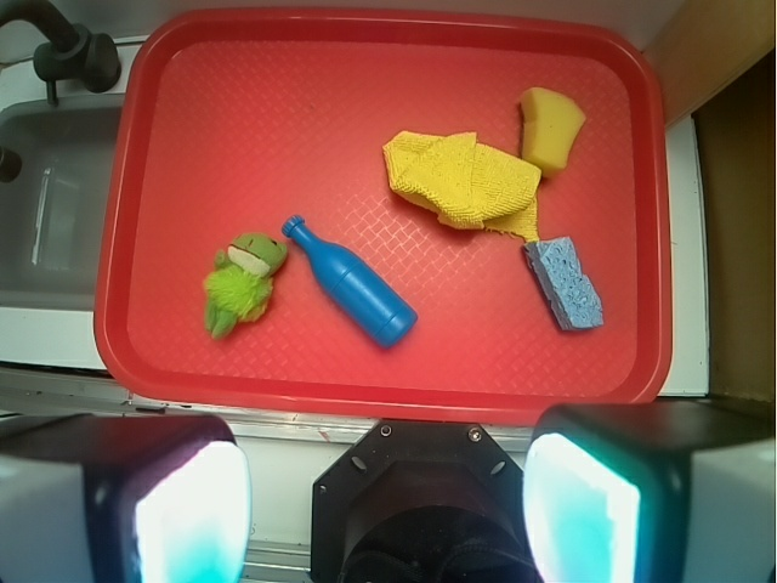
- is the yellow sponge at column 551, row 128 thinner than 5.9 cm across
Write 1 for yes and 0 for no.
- 1
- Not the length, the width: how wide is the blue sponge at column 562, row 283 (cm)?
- It's about 3.0 cm across.
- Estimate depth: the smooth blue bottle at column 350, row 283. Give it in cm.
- 27.0 cm from the camera.
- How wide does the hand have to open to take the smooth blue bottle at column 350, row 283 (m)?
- 0.033 m wide.
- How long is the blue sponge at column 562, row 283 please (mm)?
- About 67 mm.
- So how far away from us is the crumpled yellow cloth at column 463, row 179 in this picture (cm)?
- 27.3 cm from the camera.
